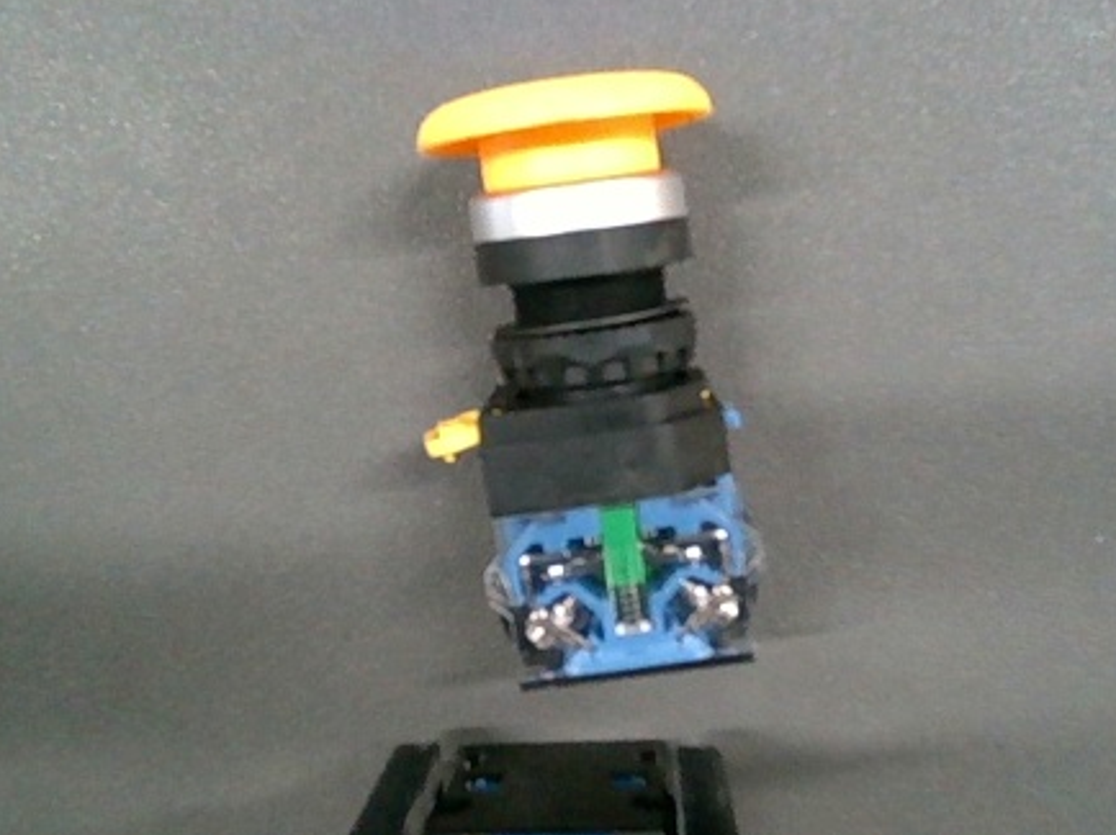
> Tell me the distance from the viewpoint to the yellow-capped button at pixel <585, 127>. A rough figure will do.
0.12 m from the camera.
